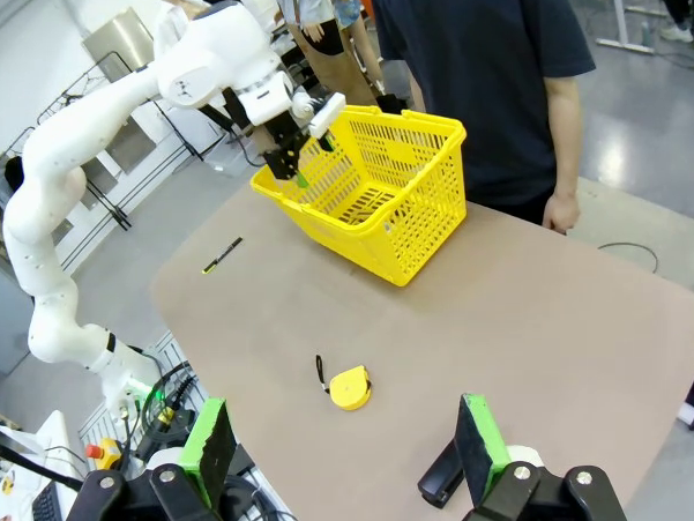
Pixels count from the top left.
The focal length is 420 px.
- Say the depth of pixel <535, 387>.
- approx. 19.6 inches
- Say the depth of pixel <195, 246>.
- approx. 44.0 inches
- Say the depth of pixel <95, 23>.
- approx. 127.8 inches
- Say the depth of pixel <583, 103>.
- approx. 86.9 inches
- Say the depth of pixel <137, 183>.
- approx. 165.4 inches
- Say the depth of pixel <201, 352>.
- approx. 32.3 inches
